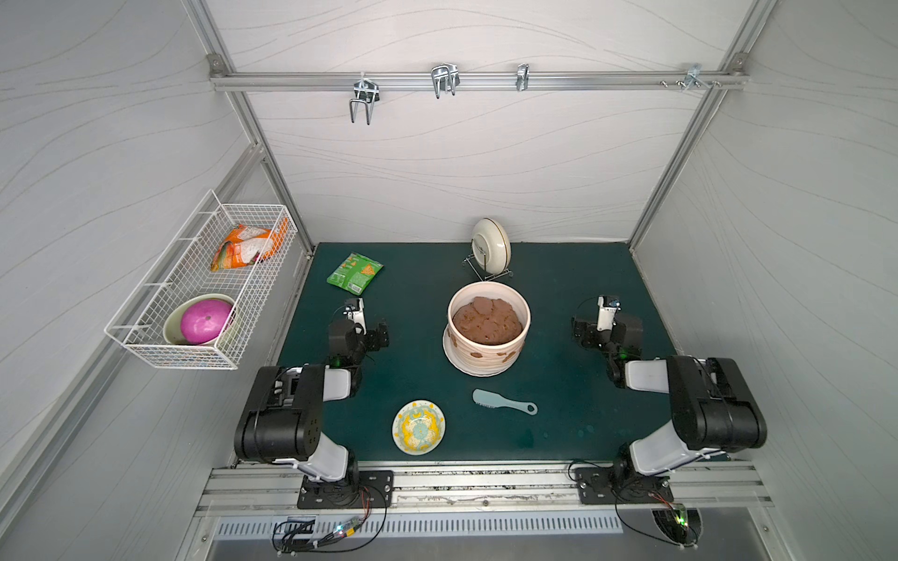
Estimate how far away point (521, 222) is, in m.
1.20
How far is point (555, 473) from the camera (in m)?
0.78
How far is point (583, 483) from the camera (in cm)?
75.0
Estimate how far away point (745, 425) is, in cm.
45.8
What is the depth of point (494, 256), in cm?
101.5
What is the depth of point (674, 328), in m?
1.08
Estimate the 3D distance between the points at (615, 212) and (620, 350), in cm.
58.7
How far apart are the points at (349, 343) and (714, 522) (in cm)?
85.6
